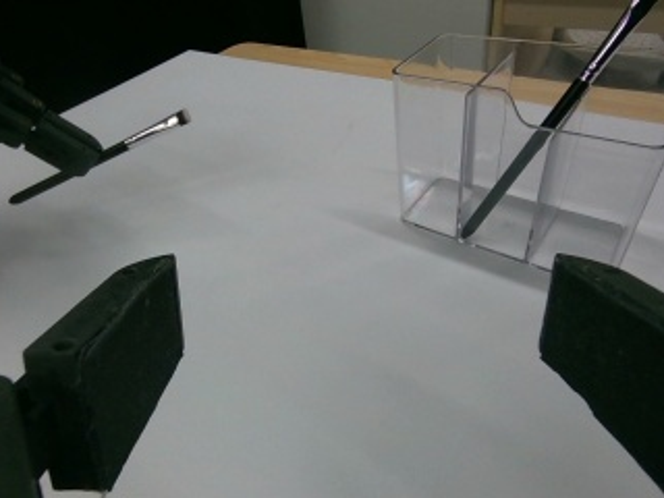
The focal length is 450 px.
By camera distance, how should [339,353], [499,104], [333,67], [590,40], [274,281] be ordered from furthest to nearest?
[590,40] > [333,67] > [274,281] > [339,353] > [499,104]

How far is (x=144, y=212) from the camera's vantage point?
35.1 centimetres

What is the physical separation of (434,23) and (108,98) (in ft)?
3.94

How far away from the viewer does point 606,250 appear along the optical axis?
224mm

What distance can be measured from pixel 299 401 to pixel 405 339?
2.44 inches

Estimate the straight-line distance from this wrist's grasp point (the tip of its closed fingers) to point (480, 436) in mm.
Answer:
122

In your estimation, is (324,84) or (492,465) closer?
(492,465)

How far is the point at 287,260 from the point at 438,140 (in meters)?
0.12

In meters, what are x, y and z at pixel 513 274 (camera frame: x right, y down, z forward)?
(0.102, 0.015, 0.255)

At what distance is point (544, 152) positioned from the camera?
0.21m

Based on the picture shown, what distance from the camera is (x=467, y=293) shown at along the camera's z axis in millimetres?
250

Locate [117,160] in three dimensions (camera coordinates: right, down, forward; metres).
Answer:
(-0.204, -0.084, 0.422)

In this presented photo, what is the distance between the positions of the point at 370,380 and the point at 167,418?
0.330 ft

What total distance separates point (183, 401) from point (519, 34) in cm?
160.5

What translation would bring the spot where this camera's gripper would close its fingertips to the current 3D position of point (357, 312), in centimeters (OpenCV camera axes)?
(0.8, 2.9, 13.7)

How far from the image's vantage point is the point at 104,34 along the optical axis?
1259 millimetres

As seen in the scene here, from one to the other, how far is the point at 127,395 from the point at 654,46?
1.97 m

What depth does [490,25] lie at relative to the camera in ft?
4.43

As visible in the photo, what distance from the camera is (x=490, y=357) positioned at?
0.22m

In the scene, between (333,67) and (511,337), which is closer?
(511,337)

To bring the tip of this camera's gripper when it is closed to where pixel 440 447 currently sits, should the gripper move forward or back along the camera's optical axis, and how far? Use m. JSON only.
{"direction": "forward", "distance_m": 0.078}

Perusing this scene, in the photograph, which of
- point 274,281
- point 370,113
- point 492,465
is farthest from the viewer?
point 370,113

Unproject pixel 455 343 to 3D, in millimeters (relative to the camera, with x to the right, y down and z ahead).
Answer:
(62, 47, 227)

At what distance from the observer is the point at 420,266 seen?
0.27 metres

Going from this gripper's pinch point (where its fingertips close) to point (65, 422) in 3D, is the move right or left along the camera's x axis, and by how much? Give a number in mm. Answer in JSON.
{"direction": "left", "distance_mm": 43}

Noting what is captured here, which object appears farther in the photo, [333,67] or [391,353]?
[333,67]

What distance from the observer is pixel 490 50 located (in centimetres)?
25.5
